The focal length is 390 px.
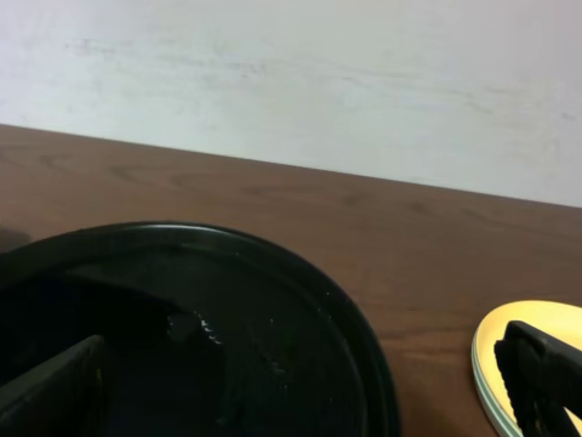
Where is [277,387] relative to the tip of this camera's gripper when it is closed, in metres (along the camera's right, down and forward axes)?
(-0.010, 0.083, 0.178)

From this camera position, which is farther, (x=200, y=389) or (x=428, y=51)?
(x=428, y=51)

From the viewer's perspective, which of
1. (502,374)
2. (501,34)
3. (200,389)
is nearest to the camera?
(502,374)

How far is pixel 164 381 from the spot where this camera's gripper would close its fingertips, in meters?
0.21

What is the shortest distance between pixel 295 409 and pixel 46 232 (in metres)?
0.32

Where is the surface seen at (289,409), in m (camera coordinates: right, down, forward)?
(-0.001, 0.126, 0.260)

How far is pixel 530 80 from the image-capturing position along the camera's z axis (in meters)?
0.51

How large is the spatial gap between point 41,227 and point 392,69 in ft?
1.52

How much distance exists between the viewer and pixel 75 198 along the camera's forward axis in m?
0.48

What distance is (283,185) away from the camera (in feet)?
1.80

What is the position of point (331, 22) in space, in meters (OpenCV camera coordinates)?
(0.053, -0.253, 0.504)

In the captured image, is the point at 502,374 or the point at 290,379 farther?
the point at 290,379

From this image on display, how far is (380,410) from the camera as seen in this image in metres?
0.26

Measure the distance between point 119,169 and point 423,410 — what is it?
1.580 ft

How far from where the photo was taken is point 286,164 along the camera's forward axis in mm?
611

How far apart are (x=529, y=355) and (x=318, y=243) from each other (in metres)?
0.35

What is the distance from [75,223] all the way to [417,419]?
1.259 feet

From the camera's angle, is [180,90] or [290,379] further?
[180,90]

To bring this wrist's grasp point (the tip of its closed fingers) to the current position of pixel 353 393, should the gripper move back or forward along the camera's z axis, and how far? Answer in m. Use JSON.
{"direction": "forward", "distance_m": 0.175}

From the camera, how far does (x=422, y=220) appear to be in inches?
19.52

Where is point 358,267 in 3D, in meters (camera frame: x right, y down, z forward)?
(0.069, 0.050, 0.403)

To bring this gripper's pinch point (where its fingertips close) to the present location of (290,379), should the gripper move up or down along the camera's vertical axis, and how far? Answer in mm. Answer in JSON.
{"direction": "down", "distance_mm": 80}

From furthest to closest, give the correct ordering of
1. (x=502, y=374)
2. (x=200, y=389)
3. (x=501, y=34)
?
(x=501, y=34)
(x=200, y=389)
(x=502, y=374)

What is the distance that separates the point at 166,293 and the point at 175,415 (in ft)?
0.38

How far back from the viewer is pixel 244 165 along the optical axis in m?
0.60

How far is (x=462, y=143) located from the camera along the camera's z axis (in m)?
0.56

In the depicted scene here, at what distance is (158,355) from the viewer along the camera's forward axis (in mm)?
289
